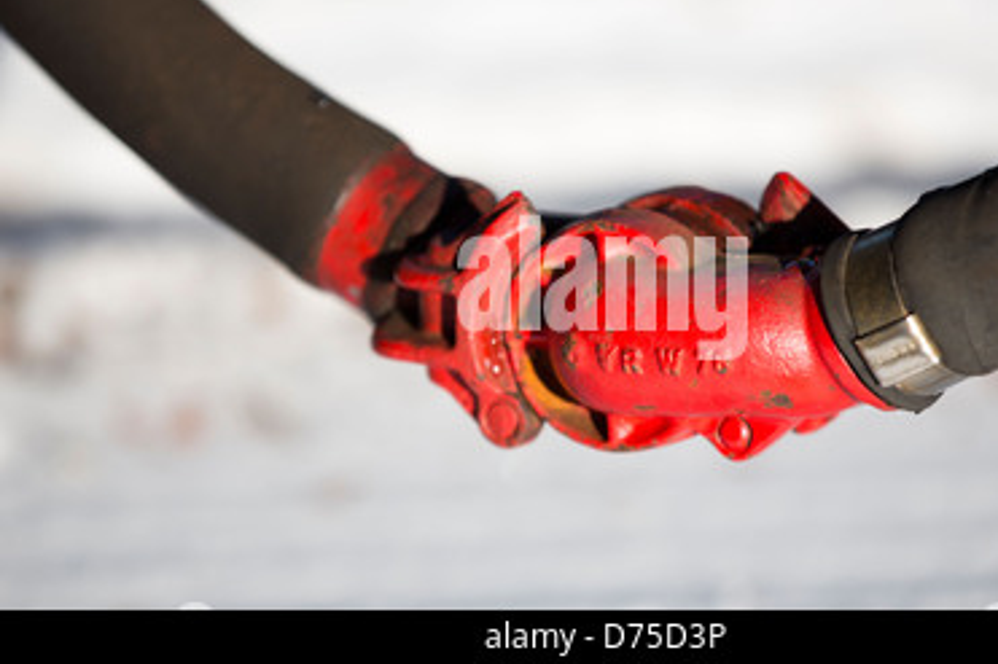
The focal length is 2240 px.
1. I want to know how far pixel x=700, y=348 is from the red hose coupling located at x=633, y=321. Use cm.
approx. 3.1 cm
2. What depth does the camera see the red hose coupling at (cm)?
approx. 84.6 cm
3. What's the z-distance of pixel x=399, y=235 from the camera (cm)?
approx. 95.4 cm
4. How far away does pixel x=598, y=283 sit from the point where this was shot (cm)?
approx. 85.5 cm
5. If I'm looking through this camera, how far away is pixel x=700, y=348 (cm)?
approx. 83.0 cm
6. depth from camera for pixel x=937, y=259
Use cm.
approx. 76.6 cm
